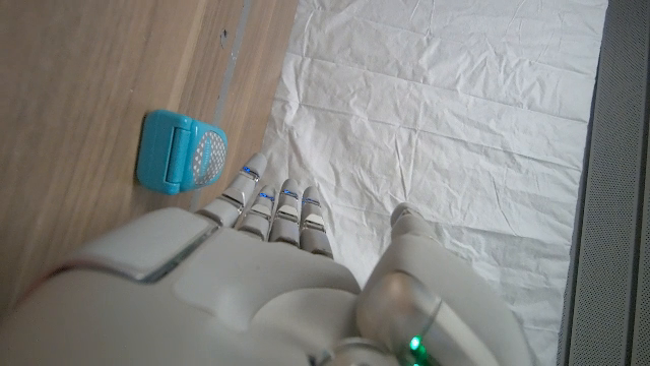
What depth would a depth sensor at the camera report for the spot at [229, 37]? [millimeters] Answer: 233
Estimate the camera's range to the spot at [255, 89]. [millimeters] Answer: 365
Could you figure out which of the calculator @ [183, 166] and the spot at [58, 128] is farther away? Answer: calculator @ [183, 166]
